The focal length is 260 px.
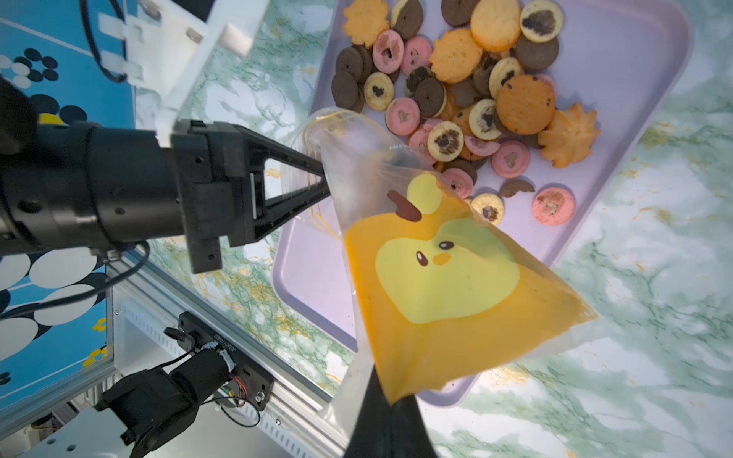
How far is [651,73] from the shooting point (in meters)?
0.185

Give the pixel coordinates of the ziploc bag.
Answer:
[436, 277]

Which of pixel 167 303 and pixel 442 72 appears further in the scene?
pixel 167 303

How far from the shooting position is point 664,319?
0.702ft

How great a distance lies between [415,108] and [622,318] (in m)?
0.251

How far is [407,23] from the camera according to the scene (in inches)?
8.91

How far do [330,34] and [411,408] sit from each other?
0.294 metres

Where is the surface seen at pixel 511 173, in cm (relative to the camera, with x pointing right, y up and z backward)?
(11.3, 4.2, -22.3)

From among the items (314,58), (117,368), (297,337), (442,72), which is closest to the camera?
(442,72)

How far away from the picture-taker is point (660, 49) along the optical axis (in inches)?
7.14

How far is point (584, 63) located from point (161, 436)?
1.878 feet

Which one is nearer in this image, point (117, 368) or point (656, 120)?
point (656, 120)

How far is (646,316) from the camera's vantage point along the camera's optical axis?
218 mm

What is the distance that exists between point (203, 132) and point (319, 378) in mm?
349

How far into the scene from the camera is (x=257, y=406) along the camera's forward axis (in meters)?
0.413

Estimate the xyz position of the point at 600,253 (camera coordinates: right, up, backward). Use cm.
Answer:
(18.8, -2.4, -21.9)

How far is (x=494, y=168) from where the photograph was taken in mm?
226

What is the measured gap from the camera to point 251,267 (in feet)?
1.220
